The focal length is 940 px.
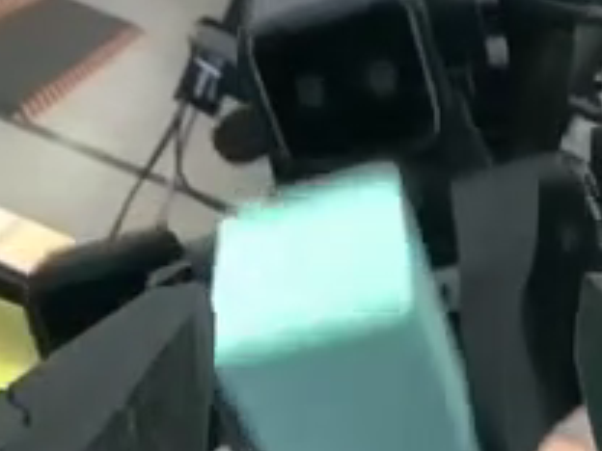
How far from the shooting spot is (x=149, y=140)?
10.179ft

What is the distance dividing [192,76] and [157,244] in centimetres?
89.5

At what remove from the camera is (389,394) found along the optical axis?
0.143m

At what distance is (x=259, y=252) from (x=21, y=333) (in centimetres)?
52.6

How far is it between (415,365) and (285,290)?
22 mm

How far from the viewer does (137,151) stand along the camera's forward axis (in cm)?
298.9

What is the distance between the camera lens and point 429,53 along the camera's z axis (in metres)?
0.229

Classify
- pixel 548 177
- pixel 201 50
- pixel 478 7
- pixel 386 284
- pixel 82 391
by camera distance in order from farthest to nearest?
pixel 201 50 > pixel 478 7 > pixel 548 177 > pixel 386 284 > pixel 82 391

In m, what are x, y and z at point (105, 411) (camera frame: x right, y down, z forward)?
(-0.015, 0.014, 0.072)

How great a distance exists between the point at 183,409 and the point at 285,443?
5.9 centimetres

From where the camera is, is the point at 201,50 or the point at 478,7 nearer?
the point at 478,7

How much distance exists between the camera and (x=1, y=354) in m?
0.629

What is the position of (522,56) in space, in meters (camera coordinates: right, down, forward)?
(0.068, -0.052, 0.284)

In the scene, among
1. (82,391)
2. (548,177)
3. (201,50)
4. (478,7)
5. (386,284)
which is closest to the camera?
(82,391)

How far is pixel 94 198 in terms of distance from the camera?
263.7cm

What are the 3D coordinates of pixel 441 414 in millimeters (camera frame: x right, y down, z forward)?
(21, 28, 145)

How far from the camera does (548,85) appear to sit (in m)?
0.291

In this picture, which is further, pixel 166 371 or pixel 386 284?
pixel 386 284

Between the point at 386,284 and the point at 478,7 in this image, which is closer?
the point at 386,284

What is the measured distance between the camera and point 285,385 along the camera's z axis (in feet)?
0.464

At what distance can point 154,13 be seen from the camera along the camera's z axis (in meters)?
4.206

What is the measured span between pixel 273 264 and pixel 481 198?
0.249ft
